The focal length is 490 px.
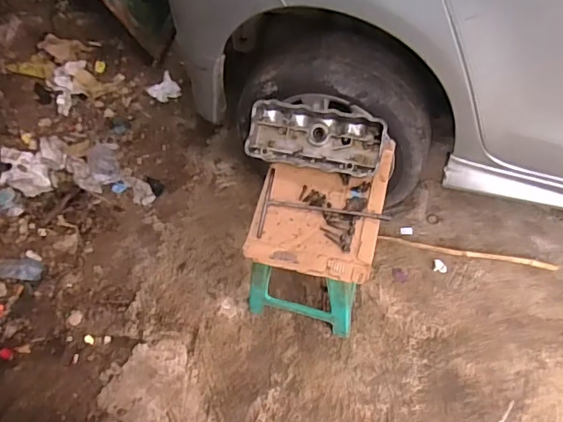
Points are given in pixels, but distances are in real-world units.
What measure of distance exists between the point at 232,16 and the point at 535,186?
0.886m

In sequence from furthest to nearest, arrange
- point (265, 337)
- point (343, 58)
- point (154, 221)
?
point (154, 221) → point (265, 337) → point (343, 58)

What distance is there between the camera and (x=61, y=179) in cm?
166.3

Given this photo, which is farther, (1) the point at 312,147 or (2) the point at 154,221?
(2) the point at 154,221

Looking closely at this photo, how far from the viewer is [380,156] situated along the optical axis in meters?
1.188

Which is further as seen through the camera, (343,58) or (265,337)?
(265,337)

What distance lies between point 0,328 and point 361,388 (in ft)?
3.467

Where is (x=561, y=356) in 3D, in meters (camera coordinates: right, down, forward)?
(0.851, 0.444, 1.379)

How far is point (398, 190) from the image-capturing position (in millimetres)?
1458

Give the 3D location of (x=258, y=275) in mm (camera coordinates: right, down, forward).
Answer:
(-58, 187, 1334)

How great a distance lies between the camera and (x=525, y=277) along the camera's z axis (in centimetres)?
151.2

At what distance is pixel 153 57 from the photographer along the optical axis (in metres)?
1.851

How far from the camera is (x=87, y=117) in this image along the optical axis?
5.905ft

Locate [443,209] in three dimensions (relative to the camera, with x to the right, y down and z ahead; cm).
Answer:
(56.0, 0.7, 166.9)

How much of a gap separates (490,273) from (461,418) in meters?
0.484

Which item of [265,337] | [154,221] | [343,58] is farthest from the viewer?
[154,221]

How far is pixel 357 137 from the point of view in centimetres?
120.7

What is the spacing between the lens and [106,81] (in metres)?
1.881

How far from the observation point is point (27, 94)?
177.5 centimetres

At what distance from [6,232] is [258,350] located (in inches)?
33.10

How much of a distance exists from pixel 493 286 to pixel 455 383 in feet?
1.140

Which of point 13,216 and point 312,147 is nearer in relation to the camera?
point 312,147

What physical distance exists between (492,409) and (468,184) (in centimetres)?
65.1
